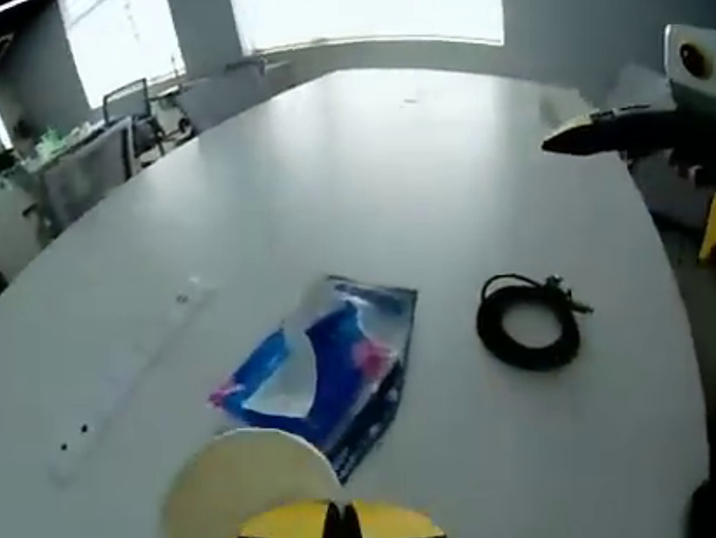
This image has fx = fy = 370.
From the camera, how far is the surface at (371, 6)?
It's roughly 1996 mm from the lens.

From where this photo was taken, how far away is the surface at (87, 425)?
Close to 307 mm.

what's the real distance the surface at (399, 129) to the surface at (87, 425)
Just about 752 mm.

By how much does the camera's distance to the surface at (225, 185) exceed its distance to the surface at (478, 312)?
Depth difference is 329 mm.

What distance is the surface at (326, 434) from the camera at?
I'd say 241 mm.

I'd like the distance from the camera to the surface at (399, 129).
Looks like 748 mm.

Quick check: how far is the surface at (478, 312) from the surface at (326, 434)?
They're about 188 mm apart.

